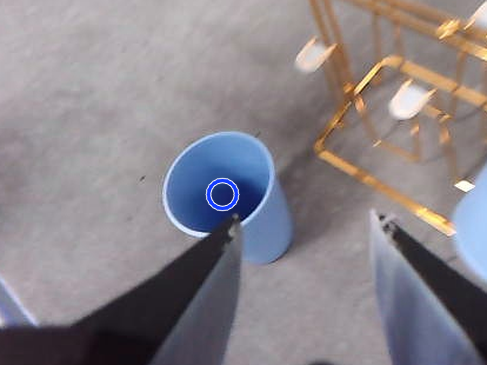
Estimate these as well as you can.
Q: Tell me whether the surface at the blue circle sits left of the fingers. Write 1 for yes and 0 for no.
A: 1
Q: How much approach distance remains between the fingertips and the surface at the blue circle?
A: The remaining forward travel before the fingers are even with the surface at the blue circle is 277 millimeters.
